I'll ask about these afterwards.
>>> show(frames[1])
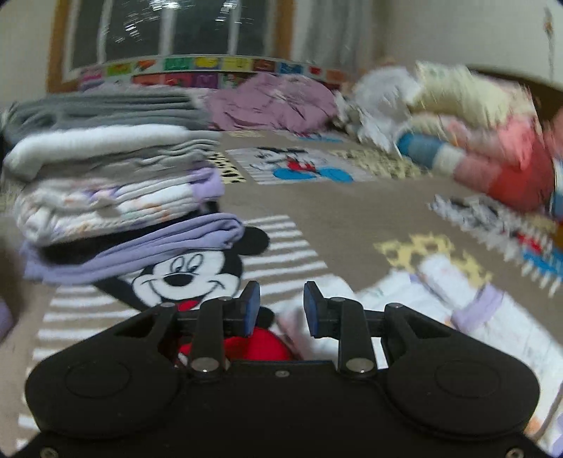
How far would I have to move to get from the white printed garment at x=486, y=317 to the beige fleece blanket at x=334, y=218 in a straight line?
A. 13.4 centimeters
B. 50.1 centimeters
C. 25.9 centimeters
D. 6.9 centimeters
C.

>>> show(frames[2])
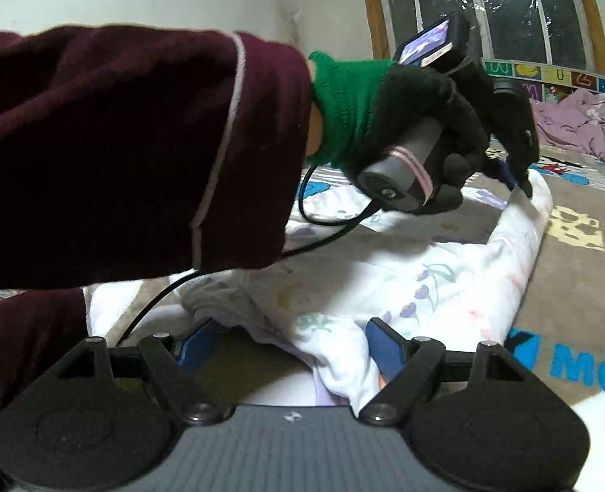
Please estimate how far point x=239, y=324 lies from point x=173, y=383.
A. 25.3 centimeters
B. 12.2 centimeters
B.

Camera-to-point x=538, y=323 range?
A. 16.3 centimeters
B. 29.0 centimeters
A.

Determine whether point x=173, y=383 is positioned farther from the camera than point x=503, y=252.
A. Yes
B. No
B.

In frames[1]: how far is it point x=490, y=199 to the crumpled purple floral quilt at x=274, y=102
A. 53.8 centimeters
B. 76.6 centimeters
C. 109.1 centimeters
C.

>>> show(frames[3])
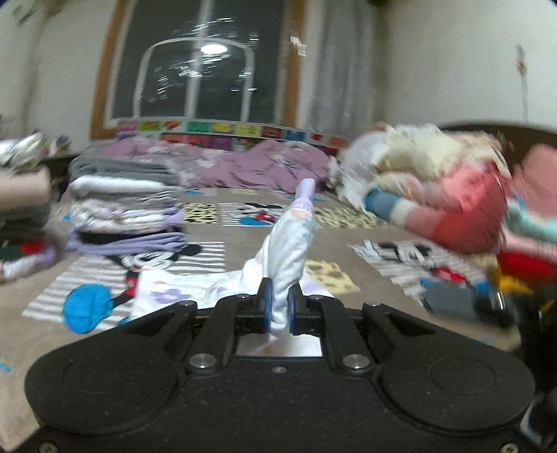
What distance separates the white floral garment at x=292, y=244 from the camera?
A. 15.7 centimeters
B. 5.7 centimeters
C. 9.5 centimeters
A.

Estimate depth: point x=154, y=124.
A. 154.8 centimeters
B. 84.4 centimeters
A.

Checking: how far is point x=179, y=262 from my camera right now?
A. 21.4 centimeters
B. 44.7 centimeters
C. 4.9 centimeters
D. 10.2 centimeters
B.

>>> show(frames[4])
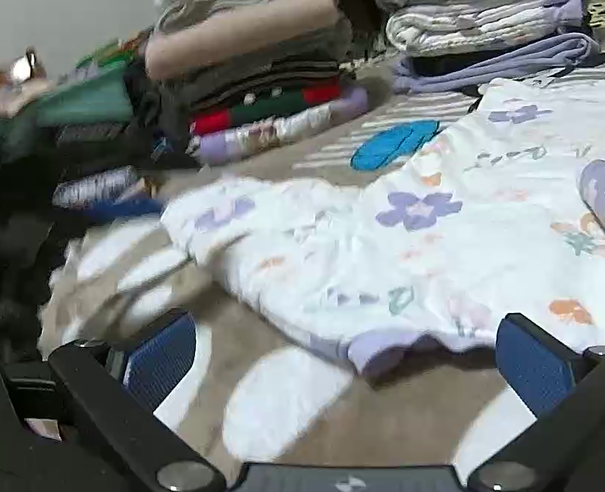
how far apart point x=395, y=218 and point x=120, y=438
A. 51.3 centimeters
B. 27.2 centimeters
B.

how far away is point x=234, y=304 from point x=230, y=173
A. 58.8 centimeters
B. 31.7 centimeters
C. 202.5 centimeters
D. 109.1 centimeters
B.

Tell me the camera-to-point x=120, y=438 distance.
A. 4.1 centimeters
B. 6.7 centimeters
B.

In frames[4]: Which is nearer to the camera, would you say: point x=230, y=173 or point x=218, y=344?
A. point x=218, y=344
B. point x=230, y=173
A.

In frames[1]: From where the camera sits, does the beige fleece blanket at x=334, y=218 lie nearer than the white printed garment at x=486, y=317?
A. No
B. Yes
A.

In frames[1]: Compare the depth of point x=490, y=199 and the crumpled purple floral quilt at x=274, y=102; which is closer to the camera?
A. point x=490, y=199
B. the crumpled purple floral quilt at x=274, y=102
A.

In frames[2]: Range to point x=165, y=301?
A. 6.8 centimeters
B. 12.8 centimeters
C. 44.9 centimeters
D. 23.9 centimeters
D.

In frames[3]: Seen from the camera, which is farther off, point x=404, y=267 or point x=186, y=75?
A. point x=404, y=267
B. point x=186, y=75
B.

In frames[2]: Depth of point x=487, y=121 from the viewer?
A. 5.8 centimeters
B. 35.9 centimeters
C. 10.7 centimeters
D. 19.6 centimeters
D.

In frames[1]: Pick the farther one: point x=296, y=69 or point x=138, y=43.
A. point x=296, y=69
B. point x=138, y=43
A.

